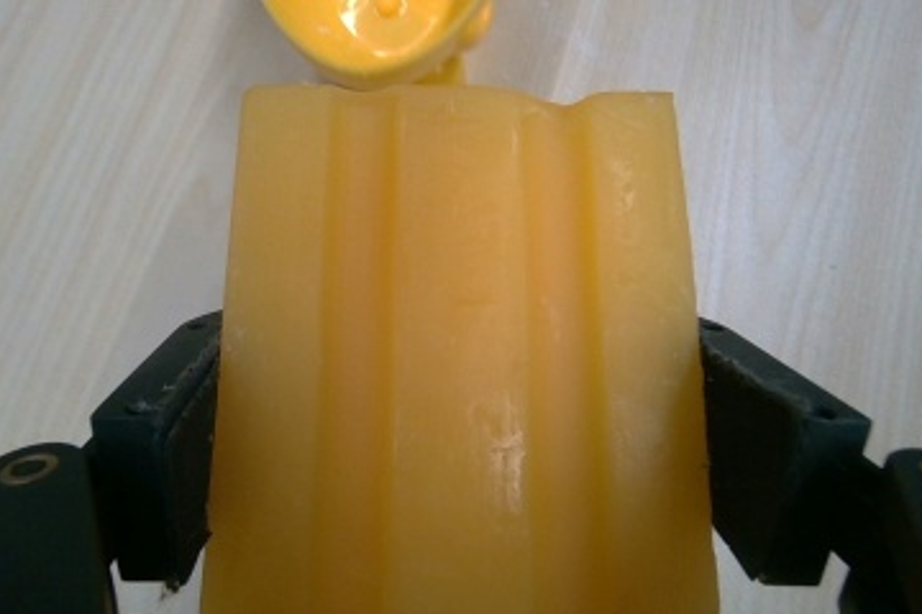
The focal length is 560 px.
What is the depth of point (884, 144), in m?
0.181
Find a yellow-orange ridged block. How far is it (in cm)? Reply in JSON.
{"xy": [459, 464], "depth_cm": 7.3}
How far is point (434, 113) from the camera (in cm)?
8.1
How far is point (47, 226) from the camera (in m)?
0.196
